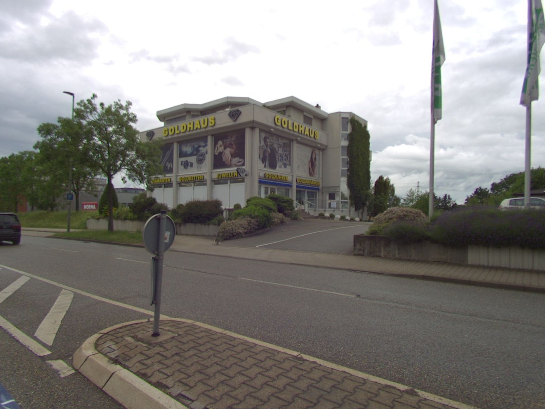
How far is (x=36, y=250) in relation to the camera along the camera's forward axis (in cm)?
1439

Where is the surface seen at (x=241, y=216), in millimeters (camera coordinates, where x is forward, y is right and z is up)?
(21132, -1942, -733)

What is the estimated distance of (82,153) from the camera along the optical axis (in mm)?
18333

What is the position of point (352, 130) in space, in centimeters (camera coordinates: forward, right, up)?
(3891, 893, 806)

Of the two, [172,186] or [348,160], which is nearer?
[172,186]

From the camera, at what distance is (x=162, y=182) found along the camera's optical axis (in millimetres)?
36936

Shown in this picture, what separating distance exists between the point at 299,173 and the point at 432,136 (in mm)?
24277

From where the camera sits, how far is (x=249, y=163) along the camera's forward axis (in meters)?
29.6

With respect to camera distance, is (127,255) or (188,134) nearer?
(127,255)

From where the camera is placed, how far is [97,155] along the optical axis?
20.2m

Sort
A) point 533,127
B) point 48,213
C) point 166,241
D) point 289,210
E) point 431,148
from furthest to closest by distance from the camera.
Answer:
point 48,213, point 289,210, point 166,241, point 431,148, point 533,127

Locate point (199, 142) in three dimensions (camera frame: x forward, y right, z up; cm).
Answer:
(3372, -737, 604)

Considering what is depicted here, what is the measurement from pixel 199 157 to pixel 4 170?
45340 millimetres

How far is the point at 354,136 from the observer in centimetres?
3885

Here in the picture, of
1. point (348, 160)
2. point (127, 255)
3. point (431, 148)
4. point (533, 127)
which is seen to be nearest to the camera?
point (533, 127)

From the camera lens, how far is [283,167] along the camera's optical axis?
33.6 meters

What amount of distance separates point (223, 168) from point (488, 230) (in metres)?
24.6

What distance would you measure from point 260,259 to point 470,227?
21.2 ft

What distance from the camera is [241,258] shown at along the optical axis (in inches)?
495

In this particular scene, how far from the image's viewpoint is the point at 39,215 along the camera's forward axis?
166 ft

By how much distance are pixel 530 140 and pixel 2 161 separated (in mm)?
78443

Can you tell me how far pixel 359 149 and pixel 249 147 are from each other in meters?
15.8

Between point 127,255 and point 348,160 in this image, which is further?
point 348,160
